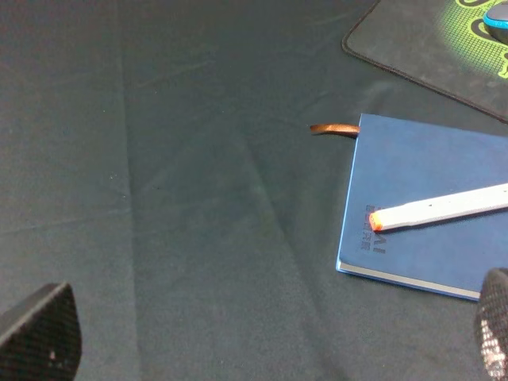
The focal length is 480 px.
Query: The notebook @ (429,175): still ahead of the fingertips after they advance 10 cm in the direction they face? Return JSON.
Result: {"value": true}
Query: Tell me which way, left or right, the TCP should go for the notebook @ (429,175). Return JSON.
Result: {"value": "right"}
